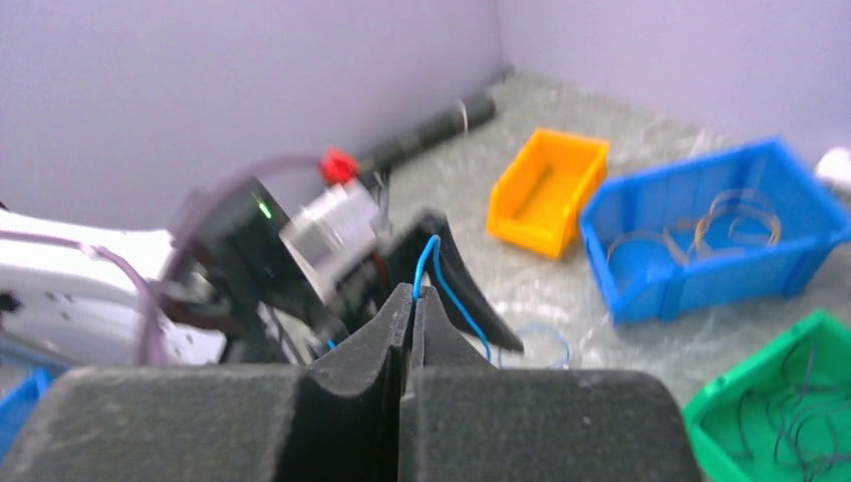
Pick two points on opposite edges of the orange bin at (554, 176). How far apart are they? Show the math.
Real span ≈ 18.7 cm
Opposite edges: (519, 245), (571, 135)
Apparent span = √((571 − 519)² + (245 − 135)²) = 122 px
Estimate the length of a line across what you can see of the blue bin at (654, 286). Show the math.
Real span ≈ 17.4 cm
Opposite edges: (698, 158), (734, 301)
Apparent span = √((734 − 698)² + (301 − 158)²) = 147 px
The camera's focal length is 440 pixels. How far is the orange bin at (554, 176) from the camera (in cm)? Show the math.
Distance = focal length × real span ÷ apparent span = 440 × 18.7 ÷ 122 = 67.4 cm
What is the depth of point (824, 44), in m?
0.509
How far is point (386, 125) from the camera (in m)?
0.876
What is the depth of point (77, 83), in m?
0.550
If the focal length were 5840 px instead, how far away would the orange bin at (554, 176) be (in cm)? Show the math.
Distance = focal length × real span ÷ apparent span = 5840 × 18.7 ÷ 122 = 895.1 cm
